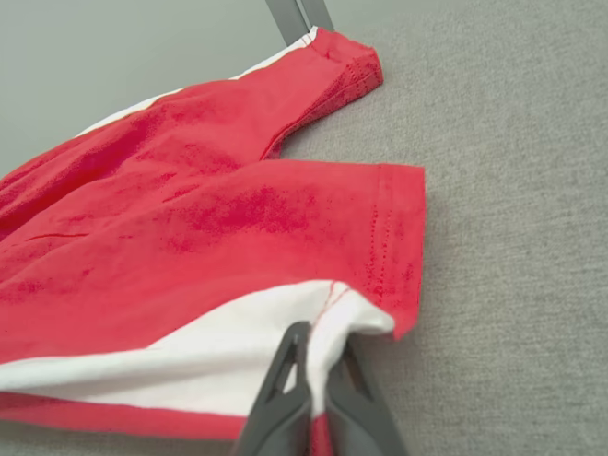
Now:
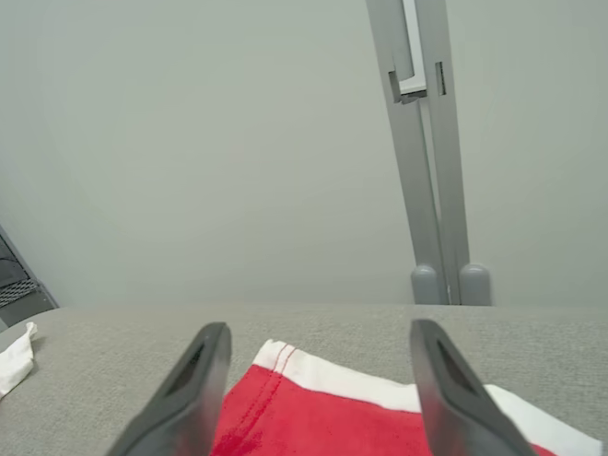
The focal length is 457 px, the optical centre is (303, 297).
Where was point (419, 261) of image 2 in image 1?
hidden
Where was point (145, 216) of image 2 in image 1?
[36, 99]
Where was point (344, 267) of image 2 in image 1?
hidden
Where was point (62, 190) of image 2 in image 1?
out of view
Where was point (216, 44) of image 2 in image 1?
out of view
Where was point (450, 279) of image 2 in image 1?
hidden
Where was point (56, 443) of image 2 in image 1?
out of view
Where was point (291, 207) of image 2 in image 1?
[166, 39]
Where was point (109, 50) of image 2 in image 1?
out of view
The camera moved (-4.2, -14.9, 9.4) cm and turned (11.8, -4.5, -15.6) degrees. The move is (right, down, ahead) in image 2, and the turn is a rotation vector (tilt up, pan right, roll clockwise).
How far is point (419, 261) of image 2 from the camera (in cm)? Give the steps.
Match in image 1: hidden, so can't triangulate
Depth by eye ≈ 65.9 cm
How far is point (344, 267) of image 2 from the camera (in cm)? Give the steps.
Match in image 1: hidden, so can't triangulate
Depth by eye ≈ 71.7 cm
